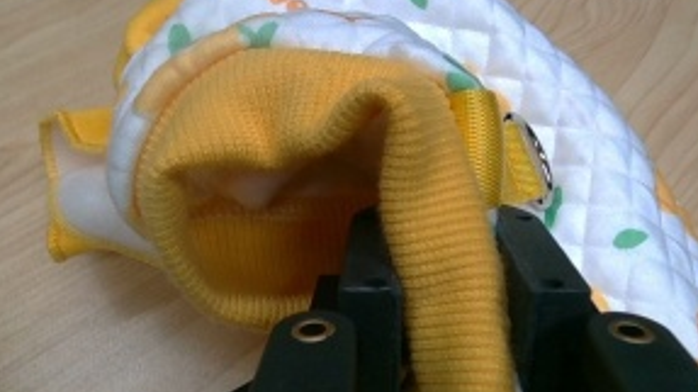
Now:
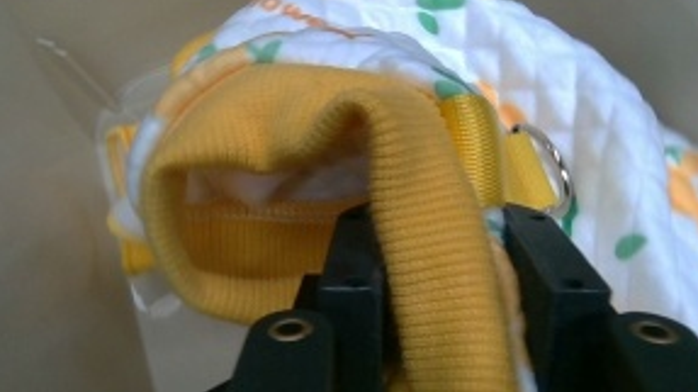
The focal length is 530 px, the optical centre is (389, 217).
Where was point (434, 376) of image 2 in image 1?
moved
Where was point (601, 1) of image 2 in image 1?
out of view
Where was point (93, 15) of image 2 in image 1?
out of view
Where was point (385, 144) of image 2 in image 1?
moved
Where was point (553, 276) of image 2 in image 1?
on the gripper
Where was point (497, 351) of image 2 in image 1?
moved
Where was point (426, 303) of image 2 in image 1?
moved
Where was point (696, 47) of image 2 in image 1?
out of view
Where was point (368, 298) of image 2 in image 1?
on the gripper
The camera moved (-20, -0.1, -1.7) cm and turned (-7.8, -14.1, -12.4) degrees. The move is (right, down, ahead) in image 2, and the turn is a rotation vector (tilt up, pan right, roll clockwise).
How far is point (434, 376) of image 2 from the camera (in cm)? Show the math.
Match in image 1: it moved, so can't triangulate
Depth ≈ 7.9 cm
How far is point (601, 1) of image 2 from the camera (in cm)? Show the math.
Match in image 1: out of view, so can't triangulate
Depth ≈ 16.8 cm
